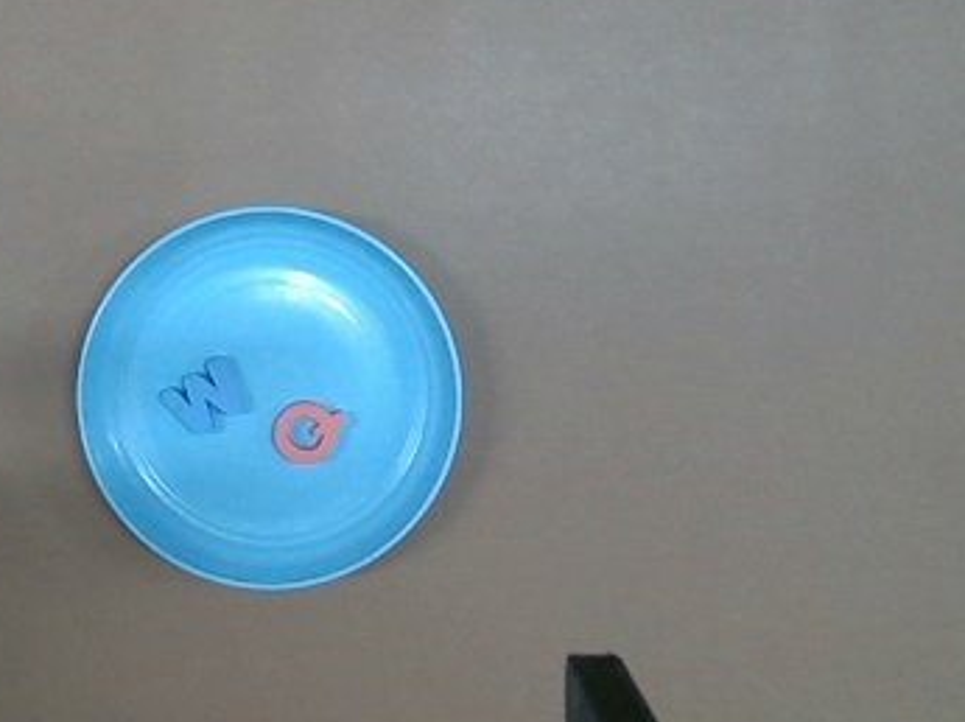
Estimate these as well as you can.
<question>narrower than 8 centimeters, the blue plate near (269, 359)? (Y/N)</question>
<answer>N.</answer>
